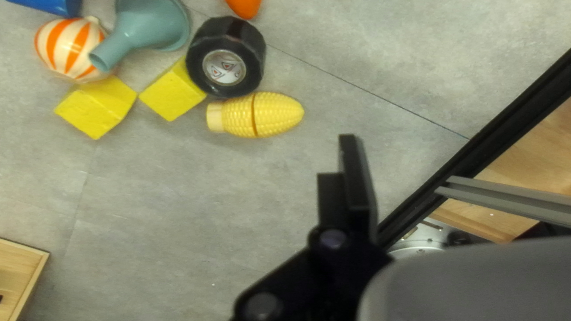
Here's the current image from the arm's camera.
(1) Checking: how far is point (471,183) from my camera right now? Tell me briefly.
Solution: Point (471,183) sits 38.9 cm from the camera.
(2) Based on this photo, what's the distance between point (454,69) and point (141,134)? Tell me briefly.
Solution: The segment joining point (454,69) and point (141,134) has a length of 28.1 cm.
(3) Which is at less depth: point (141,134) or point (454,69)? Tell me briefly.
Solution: Comparing how far point (141,134) and point (454,69) are from the camera, the nearer is point (454,69).
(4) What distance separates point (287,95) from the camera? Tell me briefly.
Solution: Point (287,95) appears at a camera distance of 38.6 cm.
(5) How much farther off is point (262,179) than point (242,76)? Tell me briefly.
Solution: Along the optical axis, point (262,179) is offset behind point (242,76) by 12.2 cm.
